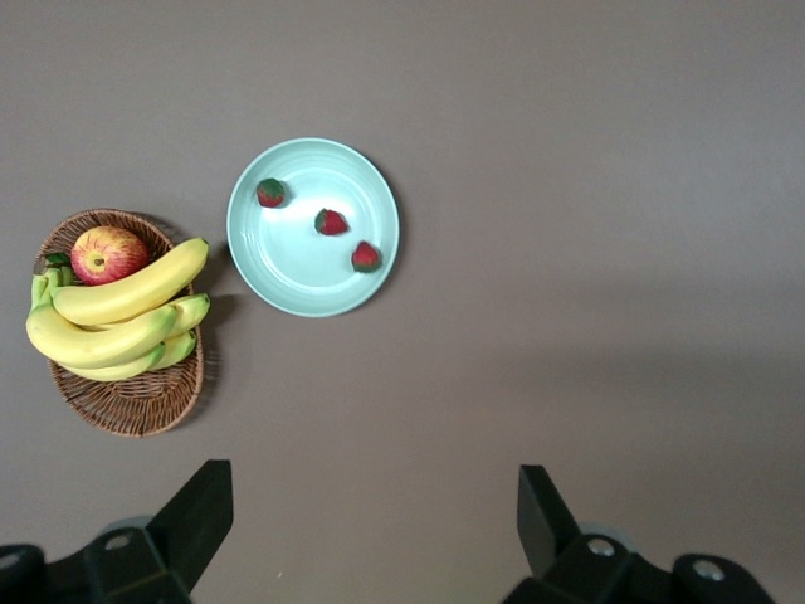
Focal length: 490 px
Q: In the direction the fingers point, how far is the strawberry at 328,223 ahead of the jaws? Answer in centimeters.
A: 39.5 cm
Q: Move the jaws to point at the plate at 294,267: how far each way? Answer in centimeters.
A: Left 12.2 cm and up 7.3 cm
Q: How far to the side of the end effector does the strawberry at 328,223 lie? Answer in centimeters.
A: Left 7.7 cm
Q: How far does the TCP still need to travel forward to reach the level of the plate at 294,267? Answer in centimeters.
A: 41.7 cm
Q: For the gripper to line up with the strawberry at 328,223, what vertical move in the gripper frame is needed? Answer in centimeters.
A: Up 12.2 cm
